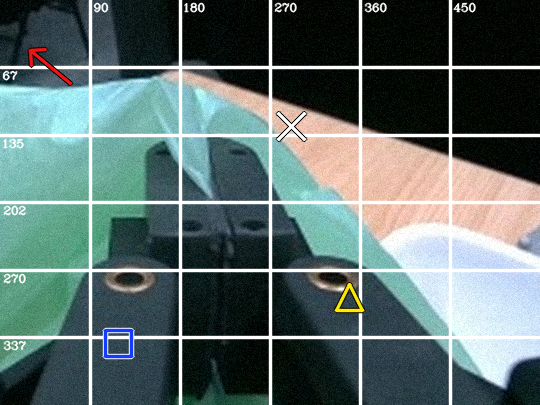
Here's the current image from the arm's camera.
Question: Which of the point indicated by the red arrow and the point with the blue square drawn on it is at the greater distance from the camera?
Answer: the point indicated by the red arrow

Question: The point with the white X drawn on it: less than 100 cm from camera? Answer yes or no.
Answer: yes

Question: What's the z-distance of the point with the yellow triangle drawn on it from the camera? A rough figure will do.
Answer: approximately 8 cm

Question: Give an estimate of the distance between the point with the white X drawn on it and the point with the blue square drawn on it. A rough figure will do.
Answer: approximately 64 cm

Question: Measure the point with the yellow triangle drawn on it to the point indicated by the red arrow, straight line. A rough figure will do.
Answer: approximately 245 cm

